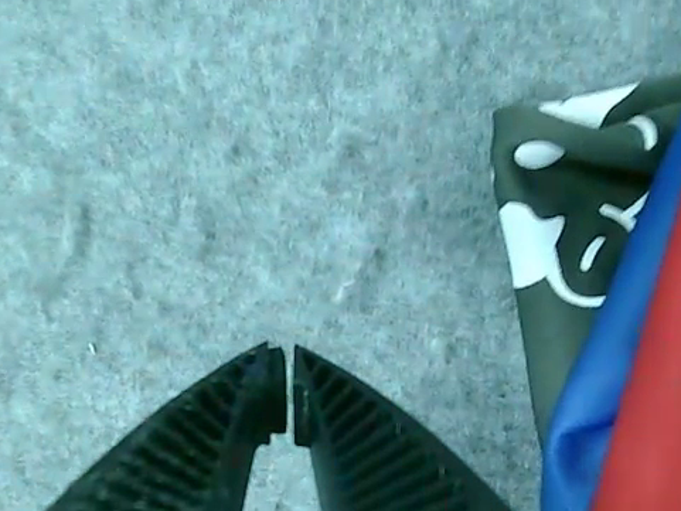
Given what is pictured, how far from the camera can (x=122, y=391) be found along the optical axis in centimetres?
19.0

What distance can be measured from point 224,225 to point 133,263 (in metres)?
0.029

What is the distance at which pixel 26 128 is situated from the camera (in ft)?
0.600

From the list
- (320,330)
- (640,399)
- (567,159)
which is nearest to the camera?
(640,399)

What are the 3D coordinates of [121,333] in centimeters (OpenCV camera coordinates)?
(-6.5, 2.3, 18.8)

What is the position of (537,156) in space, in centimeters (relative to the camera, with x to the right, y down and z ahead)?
(4.9, -2.5, 16.4)

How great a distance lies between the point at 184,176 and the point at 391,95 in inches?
2.44

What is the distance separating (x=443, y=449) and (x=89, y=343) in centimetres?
12.6

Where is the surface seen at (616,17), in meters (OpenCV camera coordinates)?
(0.072, -0.062, 0.174)

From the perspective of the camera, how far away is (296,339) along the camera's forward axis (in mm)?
186

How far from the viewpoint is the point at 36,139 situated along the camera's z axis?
18.3cm

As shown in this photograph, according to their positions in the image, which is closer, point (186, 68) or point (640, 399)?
point (640, 399)

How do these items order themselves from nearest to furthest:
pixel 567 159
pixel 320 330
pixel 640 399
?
pixel 640 399
pixel 567 159
pixel 320 330

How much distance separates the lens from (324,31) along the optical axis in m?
0.177

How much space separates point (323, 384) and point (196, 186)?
0.275ft

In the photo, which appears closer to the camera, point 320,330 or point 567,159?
point 567,159

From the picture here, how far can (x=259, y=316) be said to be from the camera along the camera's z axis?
7.30 inches

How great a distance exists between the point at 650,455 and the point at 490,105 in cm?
9.6

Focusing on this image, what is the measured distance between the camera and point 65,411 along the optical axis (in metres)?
0.191

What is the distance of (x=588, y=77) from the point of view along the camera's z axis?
6.91 inches

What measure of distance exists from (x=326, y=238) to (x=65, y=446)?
0.335ft

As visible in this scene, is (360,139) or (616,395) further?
(360,139)

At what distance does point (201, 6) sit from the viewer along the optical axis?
0.177 metres
